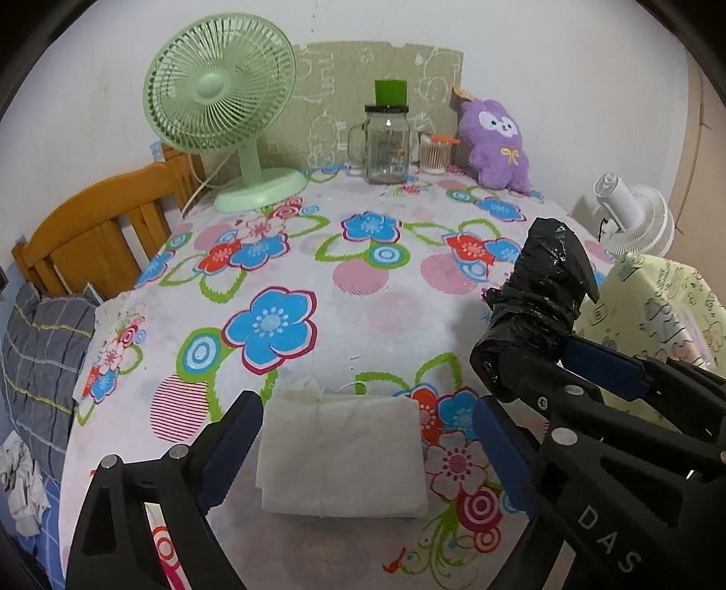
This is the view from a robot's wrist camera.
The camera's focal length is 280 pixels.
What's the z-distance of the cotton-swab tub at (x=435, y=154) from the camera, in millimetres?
458 mm

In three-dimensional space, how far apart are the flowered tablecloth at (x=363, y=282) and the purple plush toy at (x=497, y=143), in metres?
0.409 m

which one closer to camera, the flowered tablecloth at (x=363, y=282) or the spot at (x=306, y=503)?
the spot at (x=306, y=503)

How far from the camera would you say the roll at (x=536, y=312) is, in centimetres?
12.0 cm

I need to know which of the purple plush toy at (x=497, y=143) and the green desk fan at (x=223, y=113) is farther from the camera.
the purple plush toy

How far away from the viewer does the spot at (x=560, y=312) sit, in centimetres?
11.7 cm

